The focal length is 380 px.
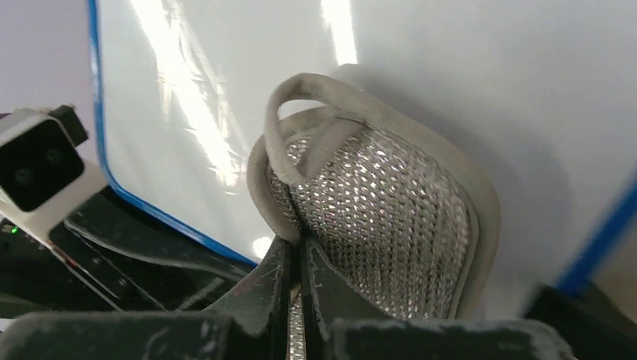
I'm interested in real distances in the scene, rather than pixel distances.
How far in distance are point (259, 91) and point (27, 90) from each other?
730 mm

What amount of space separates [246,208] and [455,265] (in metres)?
0.089

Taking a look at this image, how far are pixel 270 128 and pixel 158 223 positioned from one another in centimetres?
11.0

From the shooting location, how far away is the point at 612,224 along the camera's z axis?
0.124 m

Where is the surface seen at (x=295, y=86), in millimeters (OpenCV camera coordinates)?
(-7, -29, 119)

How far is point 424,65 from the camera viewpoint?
123mm

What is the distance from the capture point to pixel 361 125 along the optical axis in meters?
0.117

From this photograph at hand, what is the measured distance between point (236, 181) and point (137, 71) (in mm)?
64

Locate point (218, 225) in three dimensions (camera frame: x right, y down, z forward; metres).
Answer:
(-0.048, 0.022, 0.177)

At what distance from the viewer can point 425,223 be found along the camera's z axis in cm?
11.5

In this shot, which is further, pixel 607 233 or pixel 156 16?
pixel 156 16

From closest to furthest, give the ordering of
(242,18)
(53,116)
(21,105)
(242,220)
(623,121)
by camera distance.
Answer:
(623,121), (242,18), (242,220), (53,116), (21,105)

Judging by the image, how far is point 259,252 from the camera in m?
0.171

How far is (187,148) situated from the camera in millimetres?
166

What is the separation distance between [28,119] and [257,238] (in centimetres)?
14.1

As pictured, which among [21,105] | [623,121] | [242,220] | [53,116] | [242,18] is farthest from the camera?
[21,105]

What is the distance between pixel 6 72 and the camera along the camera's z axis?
0.648m

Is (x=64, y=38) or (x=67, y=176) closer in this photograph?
(x=67, y=176)

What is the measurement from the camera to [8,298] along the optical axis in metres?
0.238

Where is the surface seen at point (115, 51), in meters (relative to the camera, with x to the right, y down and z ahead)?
(-0.088, -0.055, 0.161)

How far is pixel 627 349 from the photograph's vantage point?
0.106m

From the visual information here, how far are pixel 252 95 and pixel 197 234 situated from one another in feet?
0.263
